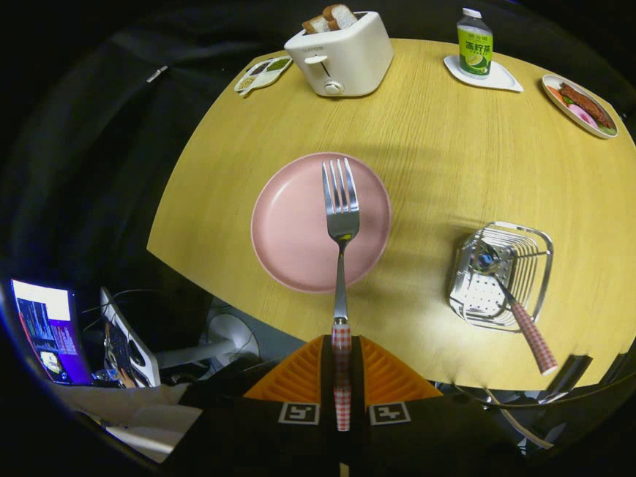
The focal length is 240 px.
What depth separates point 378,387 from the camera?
81 millimetres

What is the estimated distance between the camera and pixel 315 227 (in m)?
0.33

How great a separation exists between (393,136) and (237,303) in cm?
39.1

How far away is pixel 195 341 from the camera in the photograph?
1.21 meters

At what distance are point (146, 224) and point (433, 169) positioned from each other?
1025 mm

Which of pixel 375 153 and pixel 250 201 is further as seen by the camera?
pixel 250 201

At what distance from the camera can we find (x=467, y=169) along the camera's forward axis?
0.876 ft

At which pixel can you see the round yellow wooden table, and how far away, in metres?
(456, 165), 0.274 metres

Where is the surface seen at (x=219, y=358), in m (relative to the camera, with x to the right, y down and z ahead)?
(-0.645, 0.851, 1.243)

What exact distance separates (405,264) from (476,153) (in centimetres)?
21.1

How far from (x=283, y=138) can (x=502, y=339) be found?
0.50 meters

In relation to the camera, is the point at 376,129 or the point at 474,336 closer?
the point at 474,336

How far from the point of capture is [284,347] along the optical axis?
1078 millimetres

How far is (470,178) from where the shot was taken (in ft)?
0.86

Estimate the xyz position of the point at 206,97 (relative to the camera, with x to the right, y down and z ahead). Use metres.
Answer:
(-0.498, -0.691, 0.772)

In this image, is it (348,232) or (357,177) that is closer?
(348,232)

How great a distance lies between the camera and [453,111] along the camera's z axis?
0.946 feet

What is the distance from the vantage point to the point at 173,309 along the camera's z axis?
1027mm
